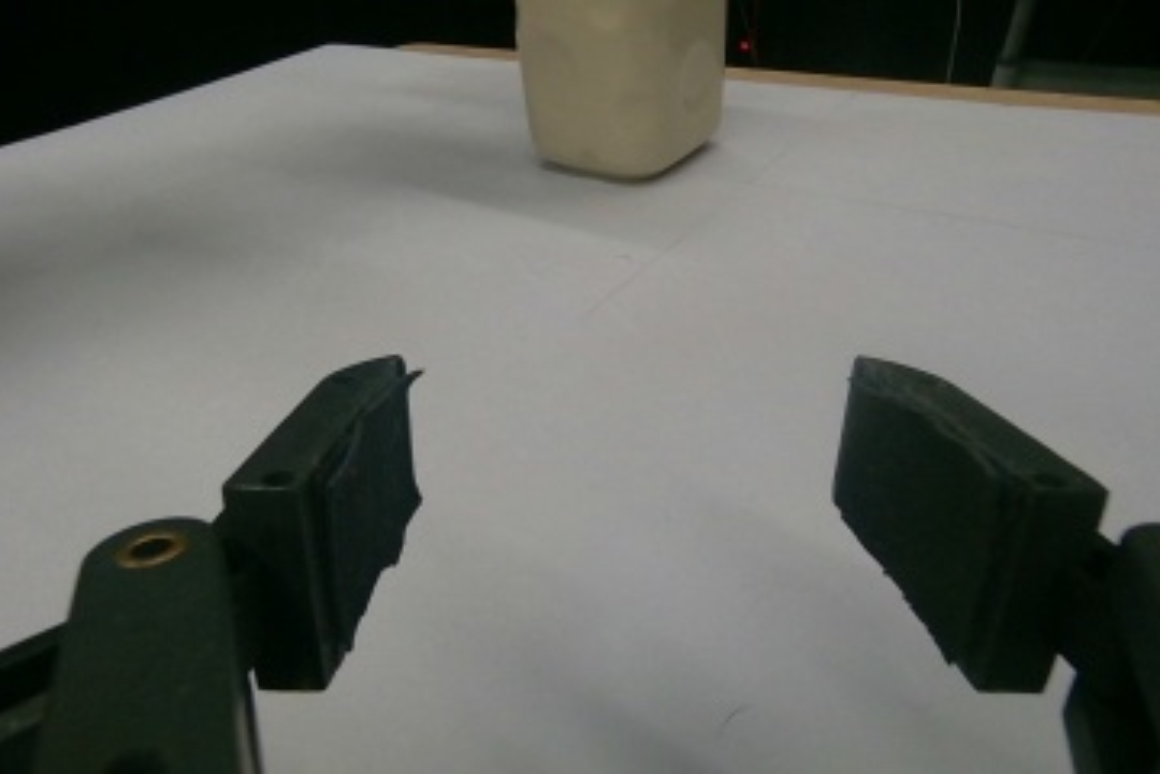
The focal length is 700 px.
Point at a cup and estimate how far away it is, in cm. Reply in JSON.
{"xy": [623, 88], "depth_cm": 30.3}
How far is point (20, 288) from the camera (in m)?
0.310
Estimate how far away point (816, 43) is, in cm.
155.8
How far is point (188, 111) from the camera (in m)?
0.517
